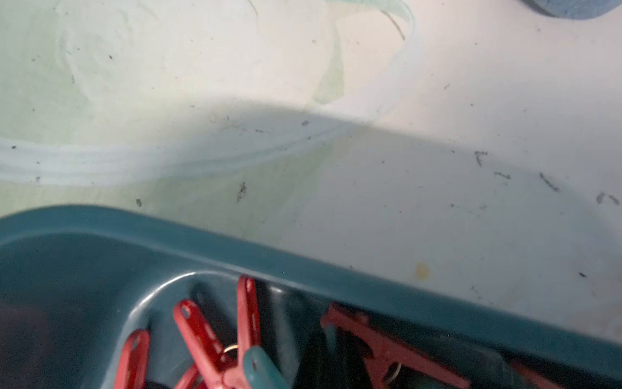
point (564, 271) z distance from camera - 11.2 centimeters
point (300, 15) z distance from camera - 13.9 centimeters
point (558, 117) z distance from camera - 12.1 centimeters
point (536, 0) z distance from camera - 12.1 centimeters
point (586, 51) z distance from camera - 12.4 centimeters
point (122, 54) z distance from camera - 14.5 centimeters
true distance point (122, 54) to point (300, 15) - 9.3 centimeters
depth reading for point (202, 131) - 13.5 centimeters
